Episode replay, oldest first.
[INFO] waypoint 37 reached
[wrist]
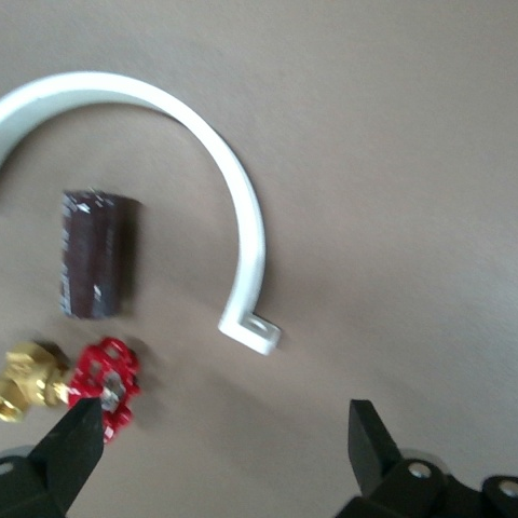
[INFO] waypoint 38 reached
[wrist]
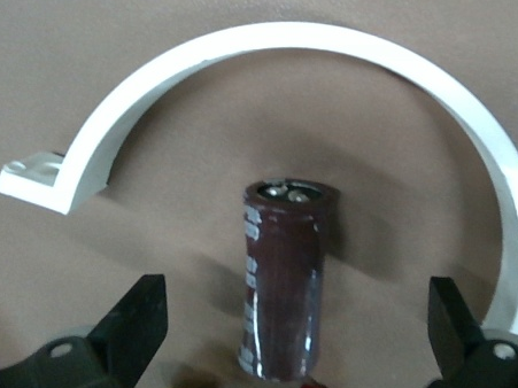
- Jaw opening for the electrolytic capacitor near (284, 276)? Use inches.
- That'd be about 1.0 inches.
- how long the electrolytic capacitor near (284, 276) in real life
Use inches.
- Somewhere around 2.6 inches.
